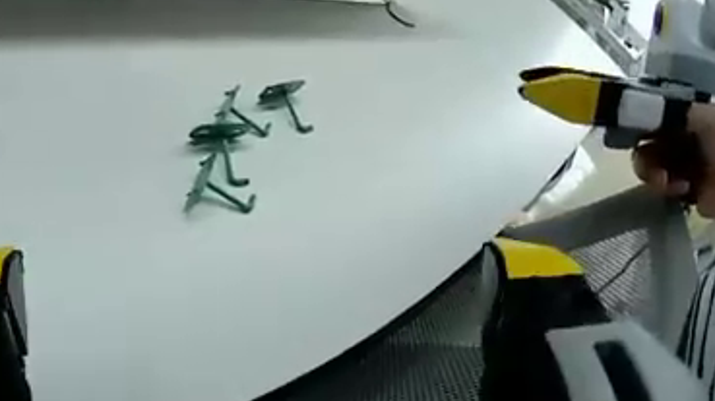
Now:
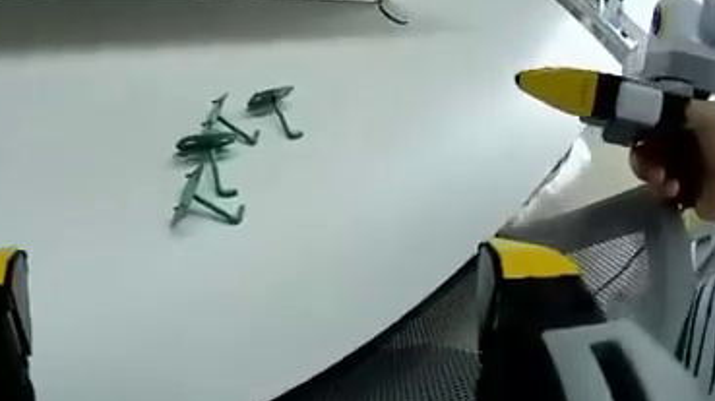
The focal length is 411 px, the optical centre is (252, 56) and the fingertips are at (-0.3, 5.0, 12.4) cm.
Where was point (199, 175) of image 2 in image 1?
[211, 164]
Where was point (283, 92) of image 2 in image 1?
[295, 86]
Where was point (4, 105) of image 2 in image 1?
[19, 93]
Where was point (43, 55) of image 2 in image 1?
[59, 45]
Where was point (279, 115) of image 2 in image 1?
[291, 108]
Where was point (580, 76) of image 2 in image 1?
[583, 83]
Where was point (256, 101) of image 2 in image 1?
[268, 94]
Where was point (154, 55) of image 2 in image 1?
[166, 49]
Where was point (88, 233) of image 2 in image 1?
[97, 220]
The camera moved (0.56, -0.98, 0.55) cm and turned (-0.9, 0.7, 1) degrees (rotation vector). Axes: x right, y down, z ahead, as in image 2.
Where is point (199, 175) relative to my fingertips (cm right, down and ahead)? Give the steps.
Same point in image 1: (211, 164)
Lens distortion: too large to triangulate
Depth by eye ≈ 25.0 cm
Right of the camera ≈ -3.4 cm
Down from the camera ≈ 7.5 cm
From the fingertips = (right, down, depth) - fingertips = (-3.4, 7.5, 25.0) - (-0.3, 5.0, 12.4) = (-3.1, 2.5, 12.6) cm
Between the fingers? no
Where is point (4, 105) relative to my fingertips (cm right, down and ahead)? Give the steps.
Same point in image 1: (19, 93)
Lens distortion: too large to triangulate
Depth by eye ≈ 25.4 cm
Right of the camera ≈ -17.7 cm
Down from the camera ≈ 3.5 cm
From the fingertips = (right, down, depth) - fingertips = (-17.7, 3.5, 25.4) - (-0.3, 5.0, 12.4) = (-17.4, -1.5, 13.0) cm
Between the fingers? no
